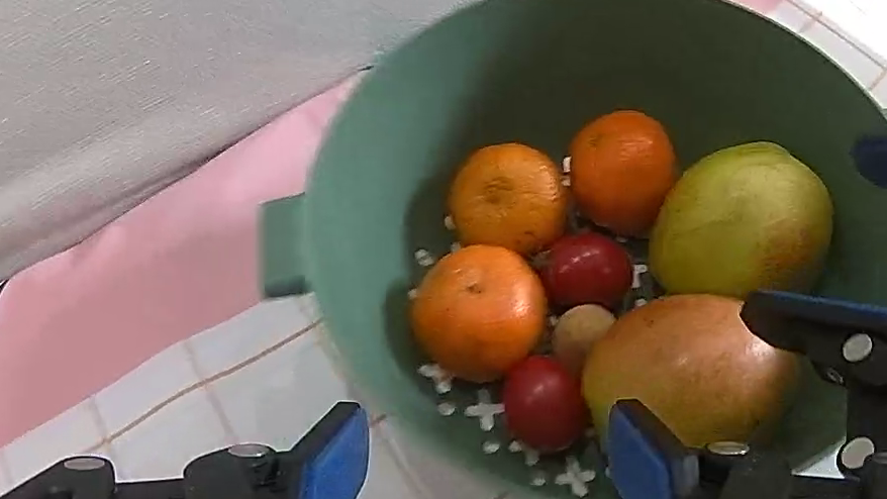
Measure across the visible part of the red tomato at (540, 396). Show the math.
Real span: about 3.3 cm
Edges: (529, 357), (556, 451)
Span in pixels = sqrt((556 - 529)^2 + (451 - 357)^2) = 98 px
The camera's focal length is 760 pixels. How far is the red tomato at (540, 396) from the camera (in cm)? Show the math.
Distance from the camera = focal length * real span / span in pixels = 760 * 3.3 / 98 = 25.6 cm
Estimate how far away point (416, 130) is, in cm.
28.0
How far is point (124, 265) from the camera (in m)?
0.32
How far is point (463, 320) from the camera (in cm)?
25.2
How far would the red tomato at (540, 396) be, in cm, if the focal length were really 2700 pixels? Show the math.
Distance from the camera = focal length * real span / span in pixels = 2700 * 3.3 / 98 = 90.9 cm
